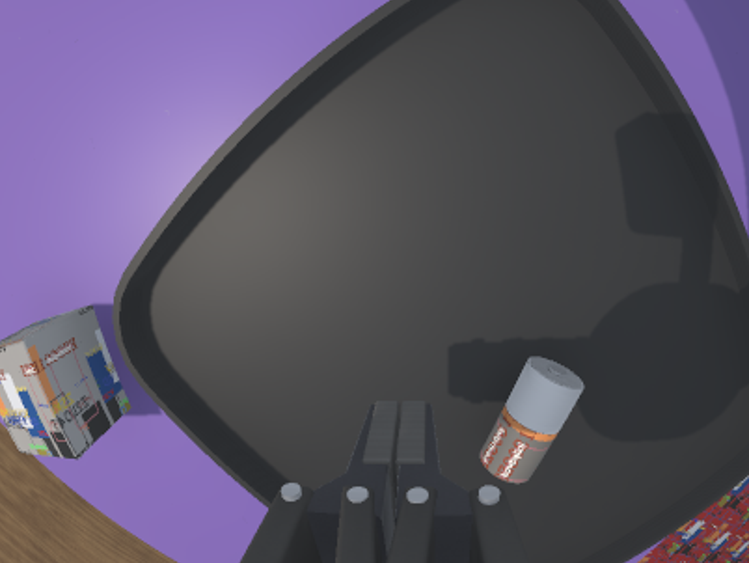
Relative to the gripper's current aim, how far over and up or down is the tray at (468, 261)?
The in-plane displacement between the gripper axis and the tray amounts to 2 cm to the right and 5 cm up.

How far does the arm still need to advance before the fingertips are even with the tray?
Ignoring sideways offset, the tray is ahead of the fingertips along the approach axis by 5 cm.

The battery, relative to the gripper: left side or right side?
In this image, the battery sits on the gripper's right.

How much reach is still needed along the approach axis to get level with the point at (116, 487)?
The approach depth from the fingertips to the point at (116, 487) is about 5 cm.

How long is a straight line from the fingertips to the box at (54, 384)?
The box lies roughly 17 cm from the fingertips.

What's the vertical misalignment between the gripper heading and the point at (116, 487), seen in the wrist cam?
From the hand camera's perspective, the point at (116, 487) is offset from the gripper centerline by 10 cm down.

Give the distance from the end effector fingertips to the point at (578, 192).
The distance from the fingertips to the point at (578, 192) is 11 cm.

